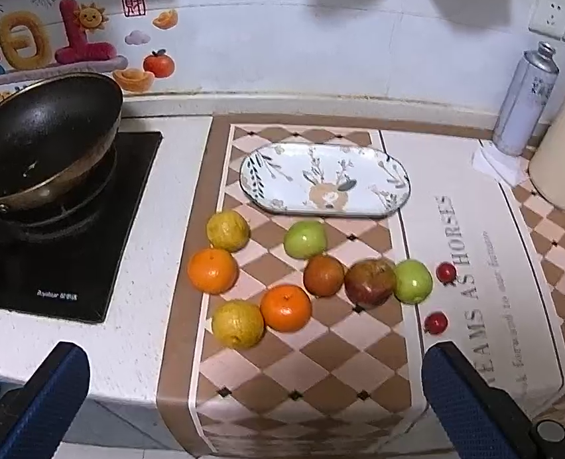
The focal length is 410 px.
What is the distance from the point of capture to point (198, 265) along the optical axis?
1.684ft

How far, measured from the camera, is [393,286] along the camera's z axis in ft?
1.66

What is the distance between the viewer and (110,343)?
479 mm

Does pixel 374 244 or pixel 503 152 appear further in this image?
pixel 503 152

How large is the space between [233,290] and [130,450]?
0.86 metres

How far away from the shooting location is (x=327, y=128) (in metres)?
0.77

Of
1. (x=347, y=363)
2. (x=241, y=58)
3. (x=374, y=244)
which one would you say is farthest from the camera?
(x=241, y=58)

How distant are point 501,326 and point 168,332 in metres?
0.46

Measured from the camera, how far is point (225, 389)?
1.487 ft

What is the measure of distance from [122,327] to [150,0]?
21.08 inches

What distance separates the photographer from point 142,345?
0.48m

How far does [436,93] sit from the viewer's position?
29.46 inches

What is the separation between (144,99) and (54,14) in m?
0.26

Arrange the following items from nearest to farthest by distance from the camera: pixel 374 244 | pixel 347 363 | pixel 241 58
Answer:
pixel 347 363, pixel 374 244, pixel 241 58

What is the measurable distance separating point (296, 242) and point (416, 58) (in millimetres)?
437

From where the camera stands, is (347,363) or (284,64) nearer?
(347,363)

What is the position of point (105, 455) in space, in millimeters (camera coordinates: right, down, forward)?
(-527, 695, 1018)

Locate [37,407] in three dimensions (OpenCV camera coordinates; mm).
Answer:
(-54, 41, 73)

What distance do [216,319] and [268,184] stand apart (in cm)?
26.5

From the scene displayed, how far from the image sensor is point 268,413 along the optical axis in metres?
0.44

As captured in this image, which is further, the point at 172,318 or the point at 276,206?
the point at 276,206

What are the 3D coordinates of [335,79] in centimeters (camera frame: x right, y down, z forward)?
(10.3, -28.5, 73.5)

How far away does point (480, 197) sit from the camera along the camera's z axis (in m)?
0.67
